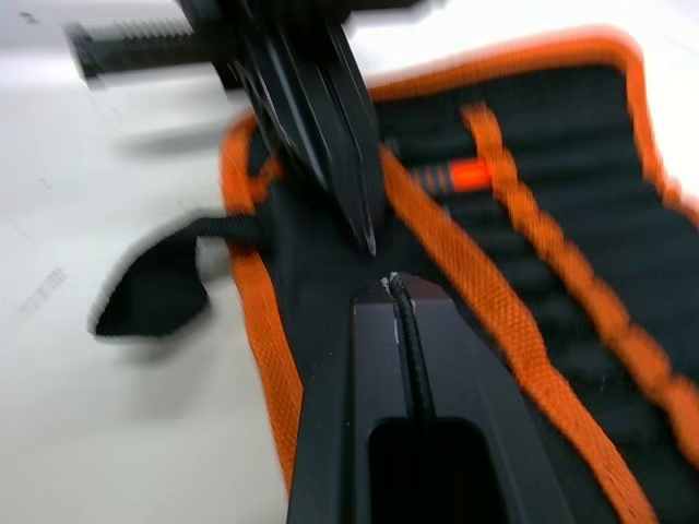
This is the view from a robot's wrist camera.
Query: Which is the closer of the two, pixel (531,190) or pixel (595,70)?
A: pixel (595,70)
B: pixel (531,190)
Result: B
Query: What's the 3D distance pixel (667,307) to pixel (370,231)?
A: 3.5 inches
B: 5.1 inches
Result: A
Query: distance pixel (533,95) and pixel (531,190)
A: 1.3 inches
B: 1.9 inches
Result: B
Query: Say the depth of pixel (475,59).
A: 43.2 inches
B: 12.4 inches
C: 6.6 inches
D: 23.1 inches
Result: C
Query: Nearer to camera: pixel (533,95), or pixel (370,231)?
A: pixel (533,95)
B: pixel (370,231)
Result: B
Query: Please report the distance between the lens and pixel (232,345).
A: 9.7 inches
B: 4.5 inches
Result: B
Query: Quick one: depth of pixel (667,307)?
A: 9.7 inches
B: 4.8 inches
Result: B
